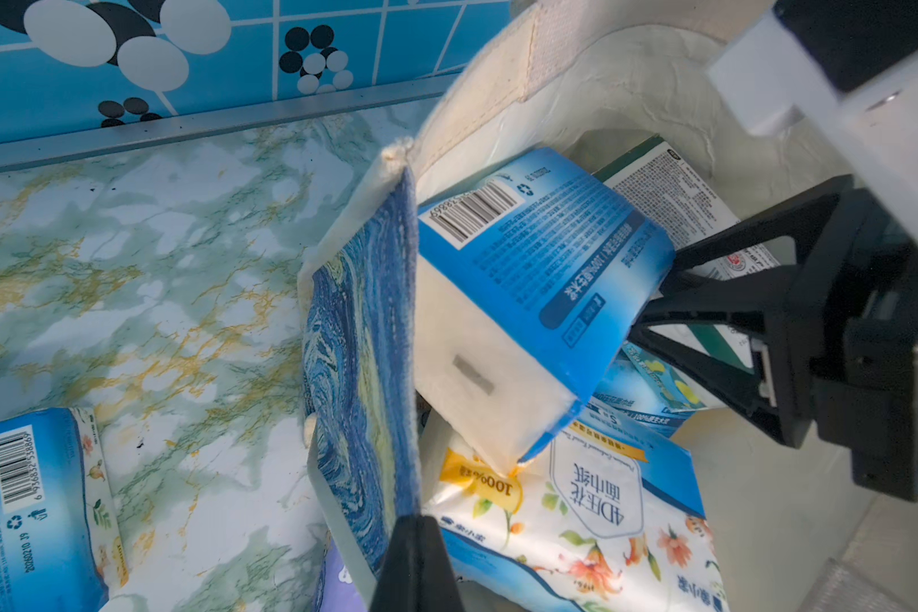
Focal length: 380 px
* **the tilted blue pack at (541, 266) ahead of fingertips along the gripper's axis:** 3.2 inches
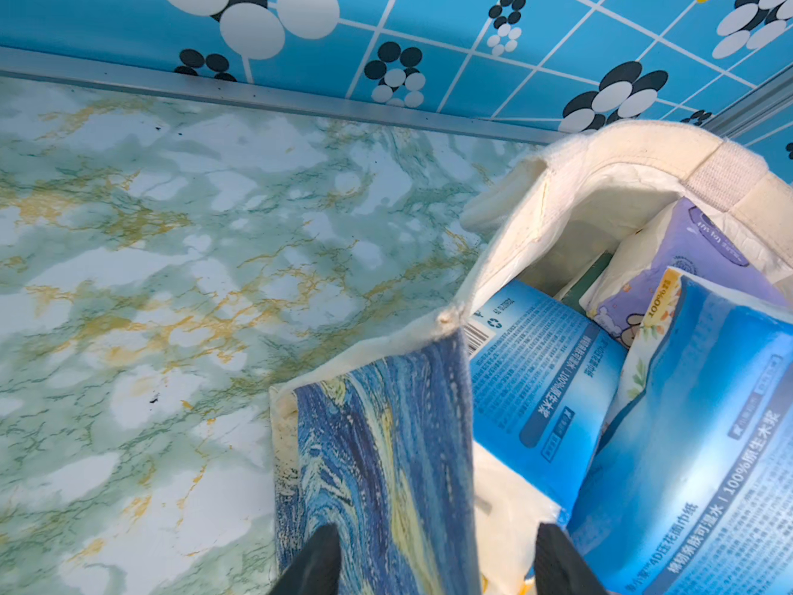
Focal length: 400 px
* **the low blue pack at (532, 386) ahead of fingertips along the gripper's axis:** 3.6 inches
